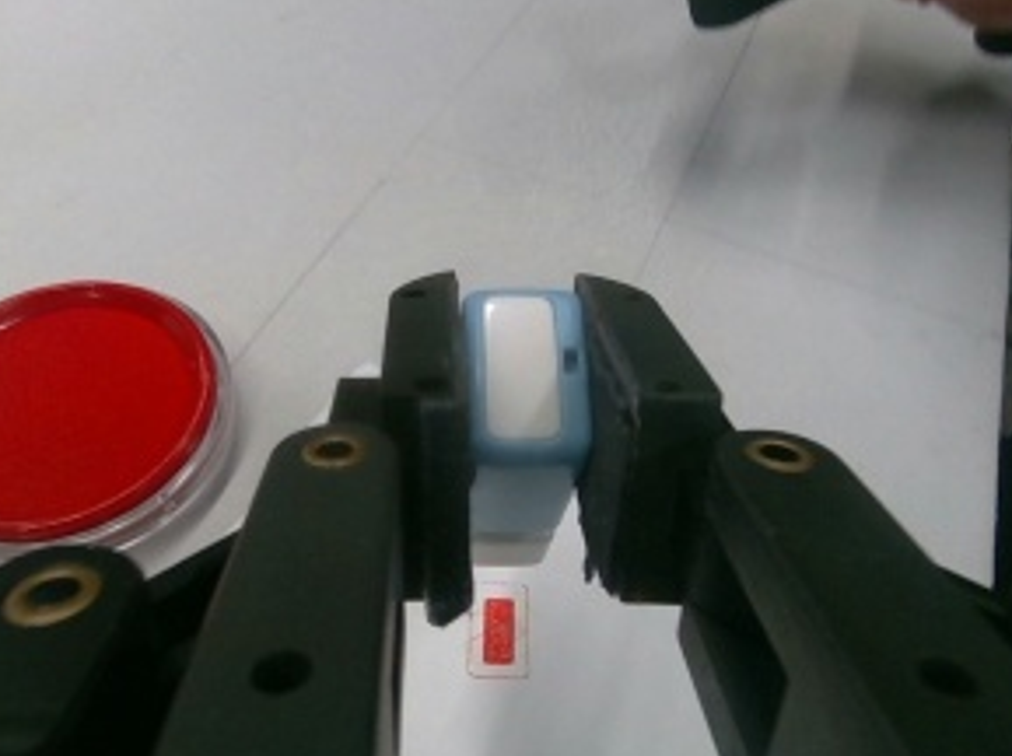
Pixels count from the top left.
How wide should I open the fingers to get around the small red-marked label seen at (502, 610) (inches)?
0.5 in
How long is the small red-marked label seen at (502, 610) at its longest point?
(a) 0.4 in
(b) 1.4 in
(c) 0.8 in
c
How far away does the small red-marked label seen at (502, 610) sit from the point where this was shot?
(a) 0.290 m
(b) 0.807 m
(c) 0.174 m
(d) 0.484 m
c
